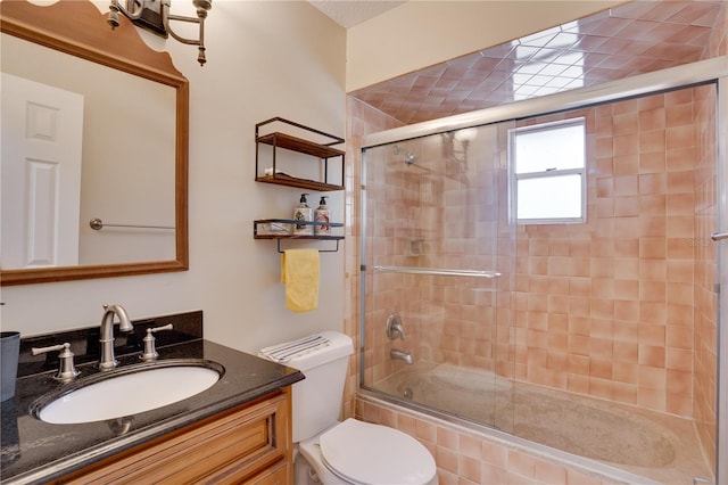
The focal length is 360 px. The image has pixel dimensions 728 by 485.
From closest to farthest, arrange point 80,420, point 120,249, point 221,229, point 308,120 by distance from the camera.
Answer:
1. point 80,420
2. point 120,249
3. point 221,229
4. point 308,120

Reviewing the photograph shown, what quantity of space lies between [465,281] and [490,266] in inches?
7.0

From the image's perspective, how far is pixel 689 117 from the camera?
1916mm

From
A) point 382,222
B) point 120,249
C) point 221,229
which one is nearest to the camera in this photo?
point 120,249

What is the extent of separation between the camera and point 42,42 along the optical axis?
1.04 meters

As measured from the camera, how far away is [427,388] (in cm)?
208

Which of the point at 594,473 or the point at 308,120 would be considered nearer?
the point at 594,473

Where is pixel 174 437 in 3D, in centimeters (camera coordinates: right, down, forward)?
(-42, 44, 80)

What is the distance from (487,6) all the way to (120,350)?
200 centimetres

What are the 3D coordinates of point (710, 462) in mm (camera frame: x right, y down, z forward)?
(1407, 894, 1446)

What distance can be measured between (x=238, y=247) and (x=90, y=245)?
51cm

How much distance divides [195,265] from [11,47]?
0.81 meters

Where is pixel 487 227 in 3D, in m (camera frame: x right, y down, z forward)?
(0.68, -0.08, 1.96)

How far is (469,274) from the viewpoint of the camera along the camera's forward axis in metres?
2.01

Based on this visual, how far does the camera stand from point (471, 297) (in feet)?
6.82

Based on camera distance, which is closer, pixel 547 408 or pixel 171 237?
pixel 171 237

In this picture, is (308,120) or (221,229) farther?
(308,120)

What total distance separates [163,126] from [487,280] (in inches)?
66.5

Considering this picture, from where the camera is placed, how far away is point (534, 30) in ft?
4.86

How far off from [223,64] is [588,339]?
2503mm

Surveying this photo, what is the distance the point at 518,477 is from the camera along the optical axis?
1.56 metres

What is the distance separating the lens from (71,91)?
1104 millimetres

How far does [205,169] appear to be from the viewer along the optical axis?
55.8 inches
